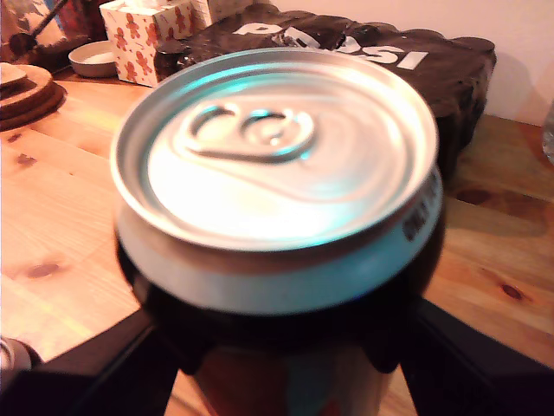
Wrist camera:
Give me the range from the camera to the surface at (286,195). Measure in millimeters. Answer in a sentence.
The estimated depth of the surface at (286,195) from the camera is 75 millimeters.
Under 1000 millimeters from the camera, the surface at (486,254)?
yes
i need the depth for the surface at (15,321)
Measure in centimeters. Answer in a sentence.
Seen from the camera, the surface at (15,321) lies at a depth of 34 centimeters.
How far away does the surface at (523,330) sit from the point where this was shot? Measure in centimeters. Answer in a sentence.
Measured from the camera, the surface at (523,330) is 32 centimeters away.
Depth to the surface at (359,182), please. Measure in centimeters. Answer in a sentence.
Relative to the camera, the surface at (359,182) sits at a depth of 8 centimeters.
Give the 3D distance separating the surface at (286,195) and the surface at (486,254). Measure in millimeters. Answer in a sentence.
In the real scene, the surface at (286,195) and the surface at (486,254) are separated by 373 millimeters, point to point.
